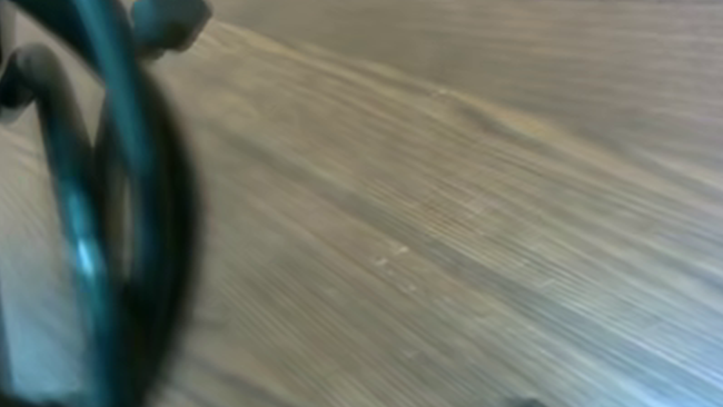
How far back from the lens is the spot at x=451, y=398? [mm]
231
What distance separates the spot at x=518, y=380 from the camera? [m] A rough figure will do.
0.22
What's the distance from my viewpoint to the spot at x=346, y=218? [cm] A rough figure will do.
29
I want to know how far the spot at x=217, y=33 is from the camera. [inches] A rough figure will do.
17
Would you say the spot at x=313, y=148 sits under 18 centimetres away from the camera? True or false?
false
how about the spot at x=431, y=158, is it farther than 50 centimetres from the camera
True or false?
false
